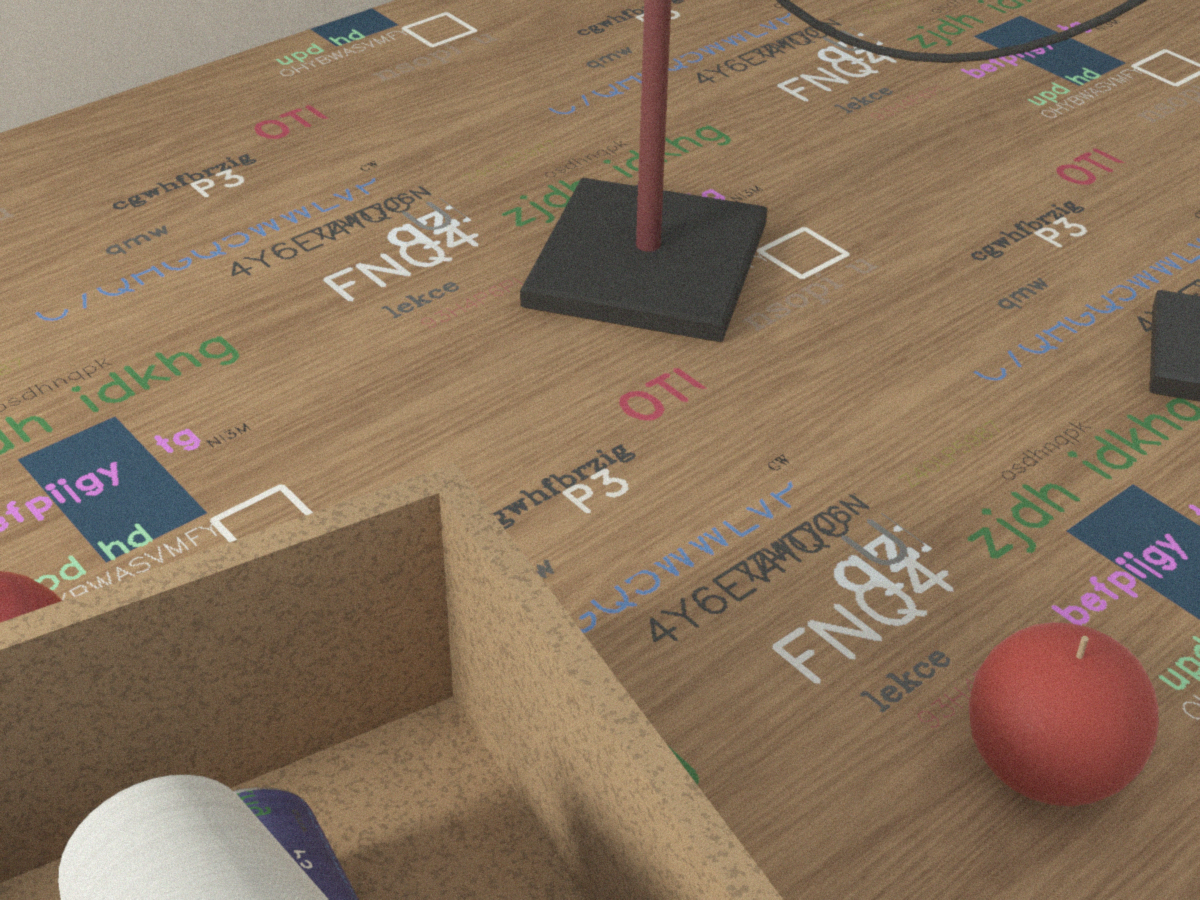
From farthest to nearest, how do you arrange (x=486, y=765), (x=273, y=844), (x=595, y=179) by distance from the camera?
1. (x=595, y=179)
2. (x=486, y=765)
3. (x=273, y=844)

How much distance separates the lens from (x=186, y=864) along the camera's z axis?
0.467 m

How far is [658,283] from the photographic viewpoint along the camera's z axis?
0.904 m

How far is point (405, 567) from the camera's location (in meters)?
0.630

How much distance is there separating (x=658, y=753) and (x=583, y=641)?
54mm

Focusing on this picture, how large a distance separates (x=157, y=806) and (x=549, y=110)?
67.8cm

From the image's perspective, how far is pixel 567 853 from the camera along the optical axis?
0.618 meters

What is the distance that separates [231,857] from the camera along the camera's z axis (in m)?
0.472

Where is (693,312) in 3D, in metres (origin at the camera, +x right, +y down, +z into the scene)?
(0.051, -0.074, 0.884)

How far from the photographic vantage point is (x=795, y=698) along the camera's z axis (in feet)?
2.292

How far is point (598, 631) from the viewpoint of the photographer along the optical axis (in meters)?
0.726

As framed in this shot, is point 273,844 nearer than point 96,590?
Yes

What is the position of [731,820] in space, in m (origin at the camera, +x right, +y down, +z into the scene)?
(0.052, 0.148, 0.650)

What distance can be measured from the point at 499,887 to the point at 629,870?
3.19 inches

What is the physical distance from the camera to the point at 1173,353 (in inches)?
33.93

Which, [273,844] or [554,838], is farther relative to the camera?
[554,838]

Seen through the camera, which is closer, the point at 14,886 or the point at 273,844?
the point at 273,844

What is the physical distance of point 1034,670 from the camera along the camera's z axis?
62.8cm

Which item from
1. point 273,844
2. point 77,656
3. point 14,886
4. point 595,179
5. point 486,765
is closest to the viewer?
point 273,844

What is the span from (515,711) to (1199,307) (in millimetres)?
486

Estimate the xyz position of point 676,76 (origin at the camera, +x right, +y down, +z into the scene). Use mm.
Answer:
(52, -255, 1115)

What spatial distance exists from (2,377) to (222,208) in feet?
0.612

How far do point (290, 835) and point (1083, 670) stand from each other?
302mm
